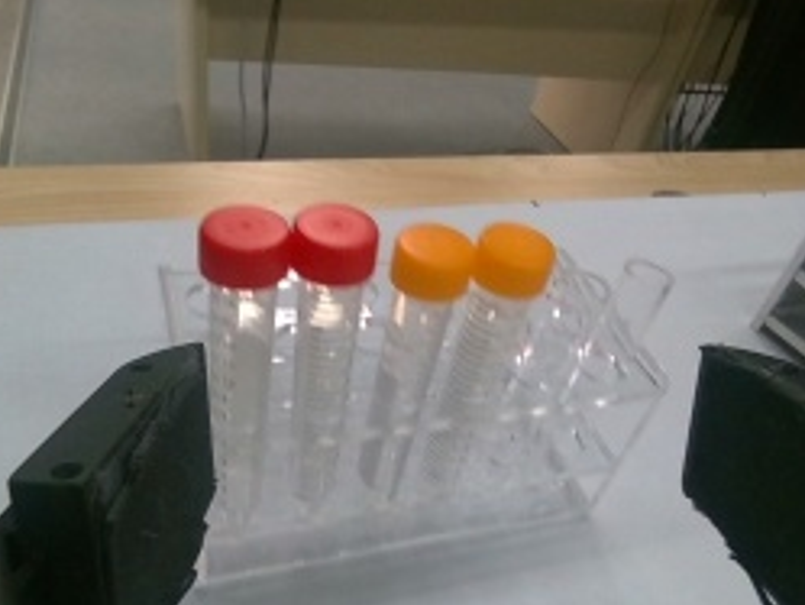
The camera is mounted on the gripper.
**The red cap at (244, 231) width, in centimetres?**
2 centimetres, roughly.

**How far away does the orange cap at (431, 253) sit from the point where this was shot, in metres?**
About 0.17 metres from the camera.

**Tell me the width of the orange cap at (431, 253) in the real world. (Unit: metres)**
Looks like 0.02 metres.

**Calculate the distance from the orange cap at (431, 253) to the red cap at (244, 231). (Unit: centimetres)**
Straight line: 5 centimetres.

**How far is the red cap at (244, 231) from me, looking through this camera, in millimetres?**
Roughly 157 millimetres from the viewpoint.

